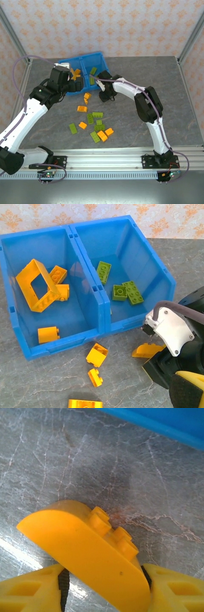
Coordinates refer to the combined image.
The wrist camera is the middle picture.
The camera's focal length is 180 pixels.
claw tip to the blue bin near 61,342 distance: 234 millimeters
